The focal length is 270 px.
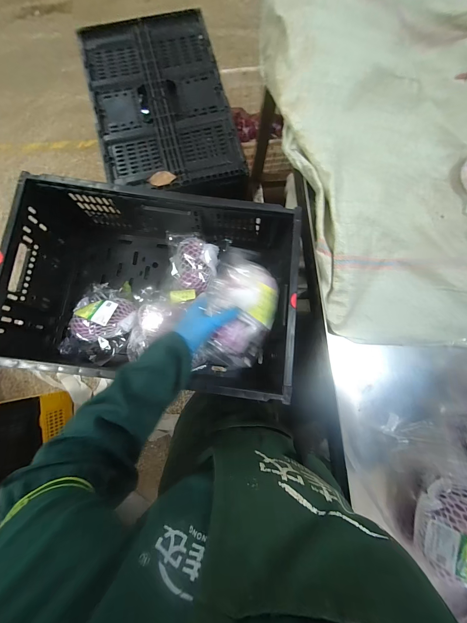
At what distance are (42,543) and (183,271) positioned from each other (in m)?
0.547

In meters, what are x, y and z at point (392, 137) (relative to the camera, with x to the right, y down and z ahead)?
(0.367, -0.401, 0.612)

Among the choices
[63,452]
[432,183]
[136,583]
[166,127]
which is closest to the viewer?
[136,583]

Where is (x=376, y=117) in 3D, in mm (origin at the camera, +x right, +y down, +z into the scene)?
(315, -427, 588)

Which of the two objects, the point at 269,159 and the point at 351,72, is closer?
the point at 351,72

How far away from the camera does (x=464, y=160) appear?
60.7 cm

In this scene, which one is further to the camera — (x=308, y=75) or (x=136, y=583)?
(x=308, y=75)

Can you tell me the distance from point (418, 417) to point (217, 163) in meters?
0.802

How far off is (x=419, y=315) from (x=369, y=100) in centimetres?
47.6

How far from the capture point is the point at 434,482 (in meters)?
0.469

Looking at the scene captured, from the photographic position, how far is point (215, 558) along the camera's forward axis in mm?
188

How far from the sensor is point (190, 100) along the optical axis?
804 millimetres

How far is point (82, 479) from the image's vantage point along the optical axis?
29.5cm

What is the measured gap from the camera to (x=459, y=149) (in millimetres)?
614

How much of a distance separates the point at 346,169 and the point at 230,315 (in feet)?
1.329

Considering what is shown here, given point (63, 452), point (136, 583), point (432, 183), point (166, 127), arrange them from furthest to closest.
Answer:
point (166, 127)
point (432, 183)
point (63, 452)
point (136, 583)

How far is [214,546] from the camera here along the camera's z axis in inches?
7.69

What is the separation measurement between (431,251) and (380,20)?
509 millimetres

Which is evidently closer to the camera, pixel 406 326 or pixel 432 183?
pixel 406 326

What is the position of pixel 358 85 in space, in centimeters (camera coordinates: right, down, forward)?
(26.5, -47.9, 56.7)

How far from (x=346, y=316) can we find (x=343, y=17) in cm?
62.6

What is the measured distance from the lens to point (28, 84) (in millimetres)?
1576

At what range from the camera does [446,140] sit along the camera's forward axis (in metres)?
0.620
